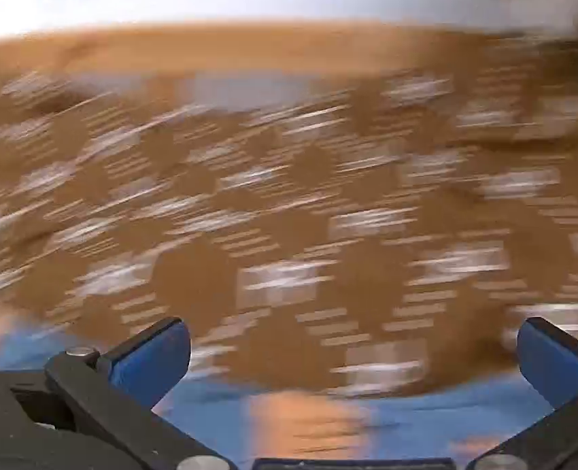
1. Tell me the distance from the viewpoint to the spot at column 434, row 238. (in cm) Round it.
27cm
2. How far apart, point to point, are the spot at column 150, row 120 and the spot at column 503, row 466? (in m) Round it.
0.47m
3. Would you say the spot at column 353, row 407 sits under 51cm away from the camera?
yes
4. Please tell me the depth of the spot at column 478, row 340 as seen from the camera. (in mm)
215mm
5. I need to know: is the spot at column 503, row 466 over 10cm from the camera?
no
